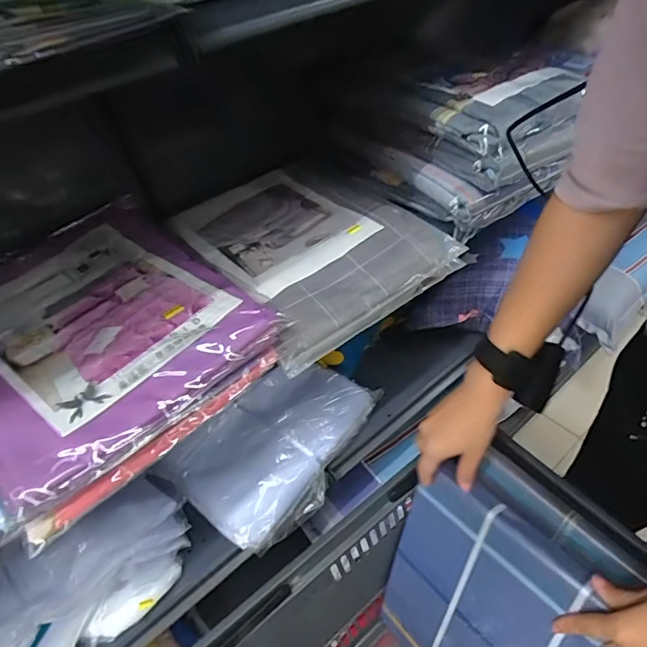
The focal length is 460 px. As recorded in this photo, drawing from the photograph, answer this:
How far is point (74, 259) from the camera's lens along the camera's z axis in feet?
2.069

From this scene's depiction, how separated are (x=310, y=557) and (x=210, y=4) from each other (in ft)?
1.698

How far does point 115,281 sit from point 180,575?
1.466 ft

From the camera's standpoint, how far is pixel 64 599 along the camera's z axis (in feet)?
2.035

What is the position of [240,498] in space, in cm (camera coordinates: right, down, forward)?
(-12.3, 27.3, 73.0)

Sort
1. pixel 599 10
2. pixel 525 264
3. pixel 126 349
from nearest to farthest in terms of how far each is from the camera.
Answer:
pixel 525 264, pixel 126 349, pixel 599 10

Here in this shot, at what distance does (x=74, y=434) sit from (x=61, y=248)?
318 millimetres

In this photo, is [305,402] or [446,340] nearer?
[305,402]

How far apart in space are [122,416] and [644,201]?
47.2 centimetres

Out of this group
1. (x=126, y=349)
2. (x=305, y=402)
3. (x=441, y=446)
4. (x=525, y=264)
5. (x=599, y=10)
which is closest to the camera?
(x=525, y=264)

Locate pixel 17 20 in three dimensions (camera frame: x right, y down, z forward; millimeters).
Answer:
(-169, -170, 287)

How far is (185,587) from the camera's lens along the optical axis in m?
0.708

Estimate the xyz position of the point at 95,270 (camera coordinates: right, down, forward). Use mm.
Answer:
(-279, -64, 618)

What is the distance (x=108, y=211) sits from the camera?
705mm

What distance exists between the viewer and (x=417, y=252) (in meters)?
0.613

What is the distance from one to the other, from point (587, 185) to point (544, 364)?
0.180 metres

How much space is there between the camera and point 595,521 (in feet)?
1.513

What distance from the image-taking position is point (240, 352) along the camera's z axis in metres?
0.484

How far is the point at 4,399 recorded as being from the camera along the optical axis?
461mm

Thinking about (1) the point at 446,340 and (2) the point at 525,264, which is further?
(1) the point at 446,340

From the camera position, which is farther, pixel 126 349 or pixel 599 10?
pixel 599 10

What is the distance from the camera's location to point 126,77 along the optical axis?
0.341 metres

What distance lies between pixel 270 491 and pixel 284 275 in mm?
342
